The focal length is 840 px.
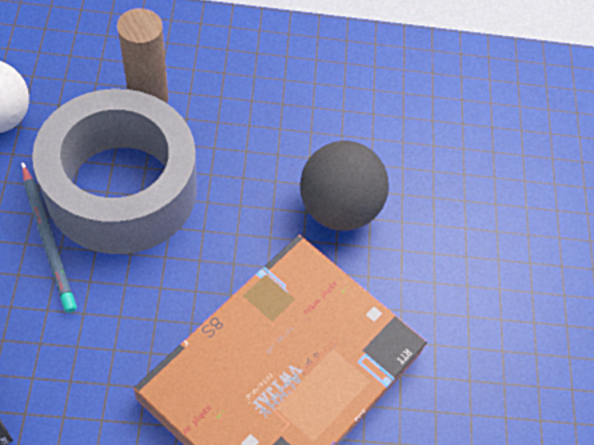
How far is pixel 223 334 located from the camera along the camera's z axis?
22.37 inches

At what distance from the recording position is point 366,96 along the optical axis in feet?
2.34

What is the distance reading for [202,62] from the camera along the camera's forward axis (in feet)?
2.35

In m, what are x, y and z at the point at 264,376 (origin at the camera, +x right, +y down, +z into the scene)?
(-0.021, 0.103, 0.556)

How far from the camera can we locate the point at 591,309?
2.065ft

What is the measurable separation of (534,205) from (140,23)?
334 mm

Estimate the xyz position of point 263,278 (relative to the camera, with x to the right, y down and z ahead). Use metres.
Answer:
(-0.024, 0.040, 0.592)

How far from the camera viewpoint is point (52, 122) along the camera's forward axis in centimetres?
61.6

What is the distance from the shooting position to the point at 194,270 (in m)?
0.62

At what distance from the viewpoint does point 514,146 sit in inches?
27.57

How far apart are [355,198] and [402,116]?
0.14 meters

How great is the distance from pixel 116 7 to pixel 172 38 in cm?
5.8

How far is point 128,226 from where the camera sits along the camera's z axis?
23.17 inches
